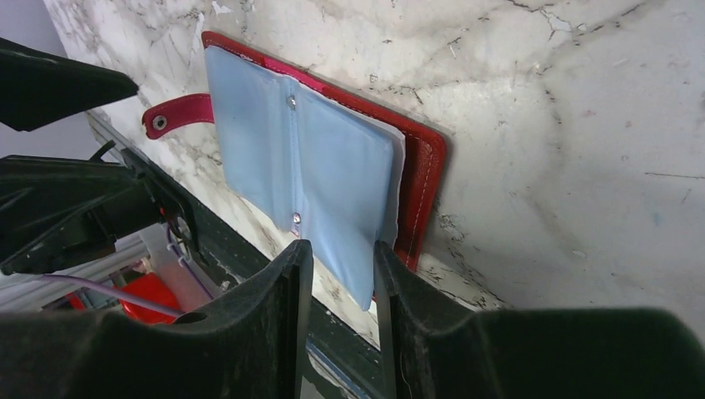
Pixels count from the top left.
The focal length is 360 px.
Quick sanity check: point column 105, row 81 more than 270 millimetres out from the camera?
no
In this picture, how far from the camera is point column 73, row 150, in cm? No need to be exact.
approx. 61 centimetres
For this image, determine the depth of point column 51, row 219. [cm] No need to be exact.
approx. 17 centimetres
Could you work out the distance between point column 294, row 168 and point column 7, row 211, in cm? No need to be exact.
approx. 13 centimetres
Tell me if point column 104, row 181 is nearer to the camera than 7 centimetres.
no
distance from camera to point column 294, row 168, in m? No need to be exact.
approx. 0.18 metres
